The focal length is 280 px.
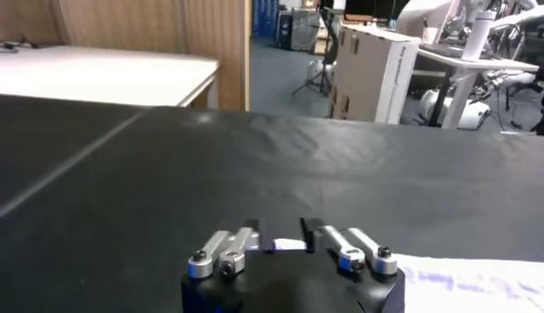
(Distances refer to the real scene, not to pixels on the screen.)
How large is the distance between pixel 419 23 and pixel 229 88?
6.588 ft

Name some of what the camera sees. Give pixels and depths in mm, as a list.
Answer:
- shirt [476,281]: 239 mm

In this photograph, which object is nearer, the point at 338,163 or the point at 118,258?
the point at 118,258

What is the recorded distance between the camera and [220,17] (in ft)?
3.315

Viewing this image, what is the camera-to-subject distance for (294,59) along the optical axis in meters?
5.185

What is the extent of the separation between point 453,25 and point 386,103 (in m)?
2.304

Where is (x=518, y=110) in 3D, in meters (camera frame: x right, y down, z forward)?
(2.817, -0.528, 3.160)

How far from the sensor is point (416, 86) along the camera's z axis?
3.679 metres

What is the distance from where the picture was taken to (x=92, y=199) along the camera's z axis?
0.311 metres

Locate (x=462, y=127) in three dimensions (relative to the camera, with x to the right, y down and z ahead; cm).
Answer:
(178.8, -28.2, 259.9)

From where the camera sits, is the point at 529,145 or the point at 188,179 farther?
the point at 529,145

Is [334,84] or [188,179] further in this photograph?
[334,84]

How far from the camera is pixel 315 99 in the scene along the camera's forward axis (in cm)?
331.0

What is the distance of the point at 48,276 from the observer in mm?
226

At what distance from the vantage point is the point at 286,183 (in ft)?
1.178

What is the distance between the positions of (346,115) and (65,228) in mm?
1442

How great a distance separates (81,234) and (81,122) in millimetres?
300

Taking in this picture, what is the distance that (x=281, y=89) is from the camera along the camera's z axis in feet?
11.711
